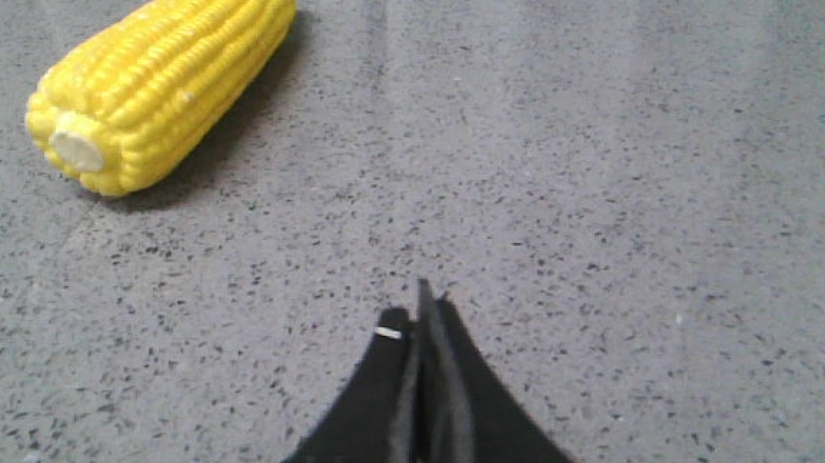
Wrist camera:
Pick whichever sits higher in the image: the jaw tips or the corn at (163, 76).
the corn at (163, 76)
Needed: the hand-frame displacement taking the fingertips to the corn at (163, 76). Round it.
left by 0.08m, up by 0.02m, forward by 0.13m
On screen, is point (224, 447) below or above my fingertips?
below
